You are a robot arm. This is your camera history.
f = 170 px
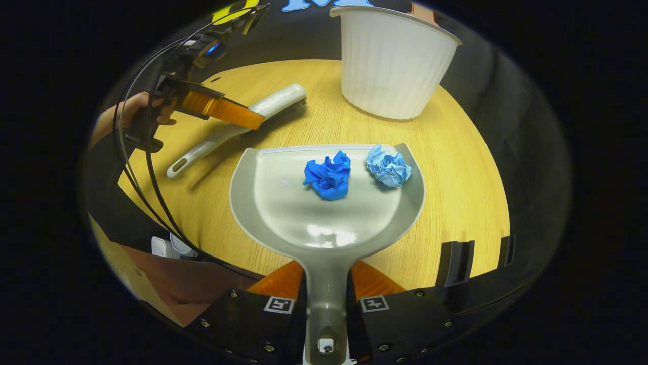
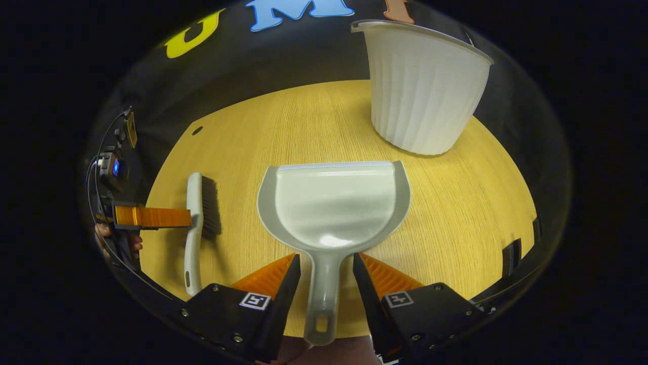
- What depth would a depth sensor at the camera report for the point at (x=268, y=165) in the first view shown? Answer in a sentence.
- I'd say 0.202 meters.
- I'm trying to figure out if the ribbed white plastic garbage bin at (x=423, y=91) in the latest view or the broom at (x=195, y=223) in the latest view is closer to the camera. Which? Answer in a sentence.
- It looks like the ribbed white plastic garbage bin is nearer.
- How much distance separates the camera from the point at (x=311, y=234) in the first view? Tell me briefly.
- Close to 0.160 meters.
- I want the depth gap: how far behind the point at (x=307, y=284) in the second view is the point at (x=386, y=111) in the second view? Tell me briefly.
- 0.050 meters.
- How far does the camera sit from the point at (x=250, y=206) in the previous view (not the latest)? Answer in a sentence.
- It's 0.163 meters away.
